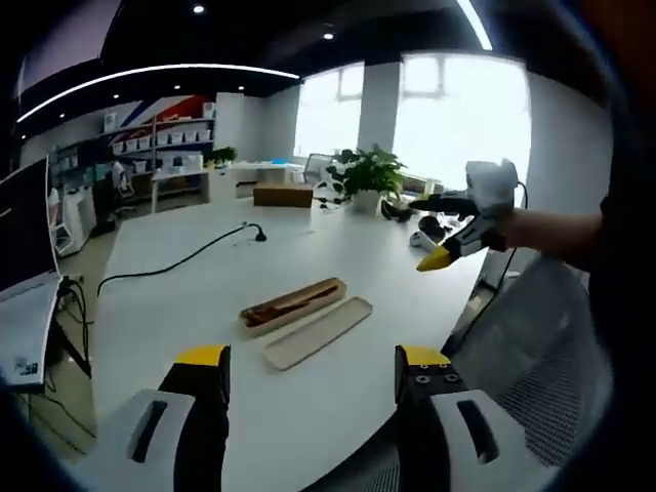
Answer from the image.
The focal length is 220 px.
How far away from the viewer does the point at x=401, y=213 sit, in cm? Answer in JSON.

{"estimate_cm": 106.0}

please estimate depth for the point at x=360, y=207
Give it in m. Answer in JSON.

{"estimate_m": 1.134}

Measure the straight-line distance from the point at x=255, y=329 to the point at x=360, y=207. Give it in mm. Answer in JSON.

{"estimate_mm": 929}

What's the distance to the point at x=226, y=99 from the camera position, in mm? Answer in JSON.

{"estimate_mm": 4239}

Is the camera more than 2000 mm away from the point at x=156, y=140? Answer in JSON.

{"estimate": true}

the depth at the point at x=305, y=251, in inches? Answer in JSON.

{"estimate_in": 25.8}

